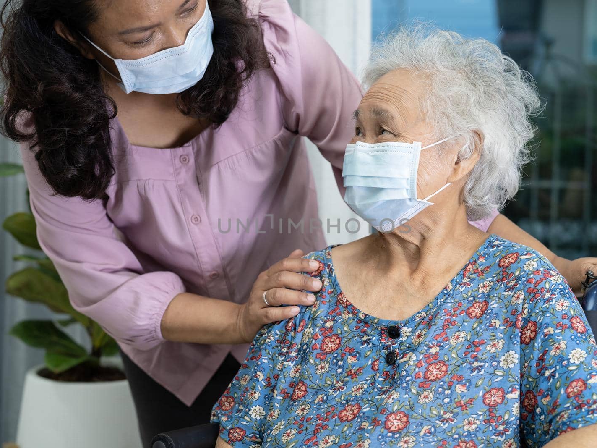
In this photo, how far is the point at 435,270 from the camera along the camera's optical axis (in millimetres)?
1402

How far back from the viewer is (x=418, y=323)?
1.34m

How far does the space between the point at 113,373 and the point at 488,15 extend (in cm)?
224

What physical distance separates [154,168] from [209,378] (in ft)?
2.00

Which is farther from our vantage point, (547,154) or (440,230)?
(547,154)

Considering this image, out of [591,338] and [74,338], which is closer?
[591,338]

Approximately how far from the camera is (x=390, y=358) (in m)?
1.32

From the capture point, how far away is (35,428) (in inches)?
95.8

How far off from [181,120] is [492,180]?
0.80 metres

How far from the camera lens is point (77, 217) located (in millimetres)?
1584

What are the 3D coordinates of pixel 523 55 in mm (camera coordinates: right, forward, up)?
(999, 2753, 748)

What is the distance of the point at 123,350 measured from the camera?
184 cm

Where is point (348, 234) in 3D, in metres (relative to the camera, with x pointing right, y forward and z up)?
(0.21, 2.66, -0.05)

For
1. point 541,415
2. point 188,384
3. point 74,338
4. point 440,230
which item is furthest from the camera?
point 74,338

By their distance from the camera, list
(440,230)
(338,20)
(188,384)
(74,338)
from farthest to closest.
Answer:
(74,338) > (338,20) > (188,384) > (440,230)

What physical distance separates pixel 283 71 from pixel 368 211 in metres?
0.43

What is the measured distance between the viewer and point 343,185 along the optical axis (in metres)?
1.56

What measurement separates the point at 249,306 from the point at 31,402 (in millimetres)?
1400

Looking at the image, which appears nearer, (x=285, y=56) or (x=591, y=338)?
(x=591, y=338)

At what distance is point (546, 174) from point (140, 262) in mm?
1923

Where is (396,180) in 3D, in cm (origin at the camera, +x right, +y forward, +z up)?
(21, 134, 9)

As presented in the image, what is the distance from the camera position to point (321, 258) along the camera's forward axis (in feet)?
5.08

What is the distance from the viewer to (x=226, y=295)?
174 centimetres
